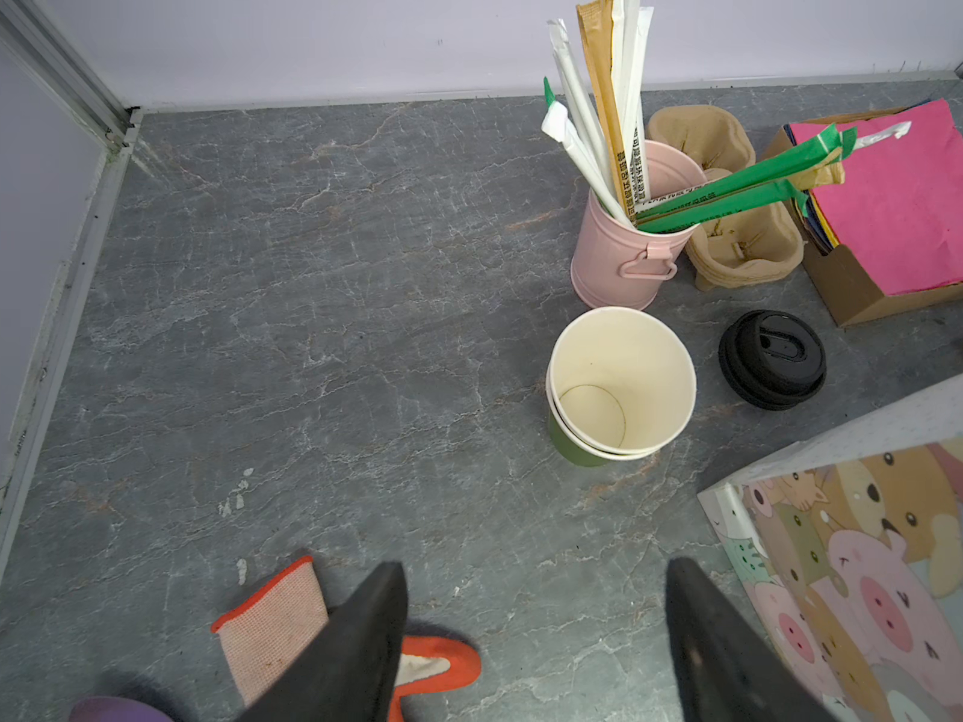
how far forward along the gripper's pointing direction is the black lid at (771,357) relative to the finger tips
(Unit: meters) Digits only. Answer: 0.257
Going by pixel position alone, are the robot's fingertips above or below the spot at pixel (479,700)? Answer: above
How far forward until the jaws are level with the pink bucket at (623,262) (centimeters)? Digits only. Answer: 26.7
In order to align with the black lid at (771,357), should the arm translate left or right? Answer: right
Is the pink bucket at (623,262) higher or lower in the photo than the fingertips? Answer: higher
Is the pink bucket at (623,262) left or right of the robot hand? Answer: right
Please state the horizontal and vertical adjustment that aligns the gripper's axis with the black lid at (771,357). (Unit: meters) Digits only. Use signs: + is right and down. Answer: [0.217, 0.075]
